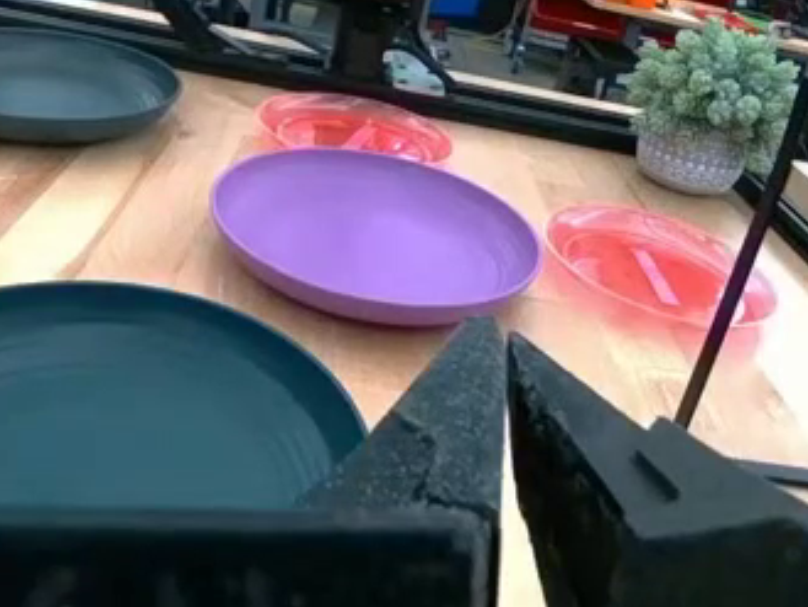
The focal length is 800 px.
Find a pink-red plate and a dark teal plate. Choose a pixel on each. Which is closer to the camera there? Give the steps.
Pink-red plate: pixel (308, 119), depth ~ 64.5 cm
Dark teal plate: pixel (69, 396), depth ~ 29.9 cm
Comparison: 29.9 < 64.5
Closer: dark teal plate
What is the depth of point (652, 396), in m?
0.403
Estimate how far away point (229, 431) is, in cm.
30.1
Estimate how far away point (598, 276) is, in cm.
50.8
